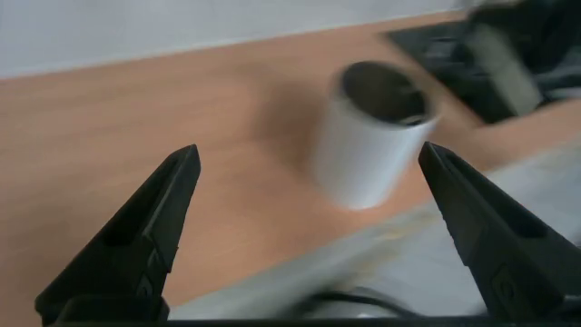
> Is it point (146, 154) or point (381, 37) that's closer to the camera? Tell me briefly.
Point (146, 154), I think.
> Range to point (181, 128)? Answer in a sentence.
It's 56.7 centimetres away.
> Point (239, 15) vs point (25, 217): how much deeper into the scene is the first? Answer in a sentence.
That's about 29.4 centimetres.
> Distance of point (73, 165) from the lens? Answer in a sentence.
Point (73, 165) sits about 49.5 centimetres away.
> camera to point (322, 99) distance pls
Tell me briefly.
Estimated at 65.9 centimetres.
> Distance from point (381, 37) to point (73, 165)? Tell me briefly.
roughly 81.3 centimetres
